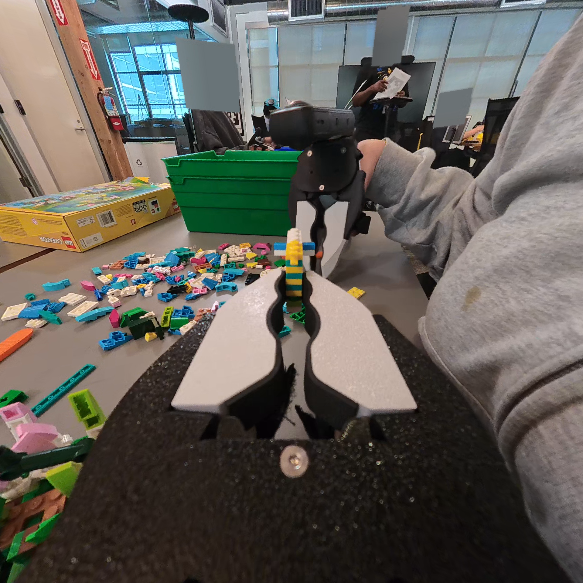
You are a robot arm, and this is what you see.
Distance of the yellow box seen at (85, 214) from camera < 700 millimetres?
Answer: Yes.
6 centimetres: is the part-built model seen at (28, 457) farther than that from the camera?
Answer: Yes.
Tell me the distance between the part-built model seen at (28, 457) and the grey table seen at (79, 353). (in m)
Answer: 0.137 metres.
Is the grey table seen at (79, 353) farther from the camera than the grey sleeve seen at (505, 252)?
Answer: Yes.
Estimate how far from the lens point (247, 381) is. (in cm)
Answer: 6.9 centimetres.
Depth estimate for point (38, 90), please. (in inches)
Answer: 127.3 inches.
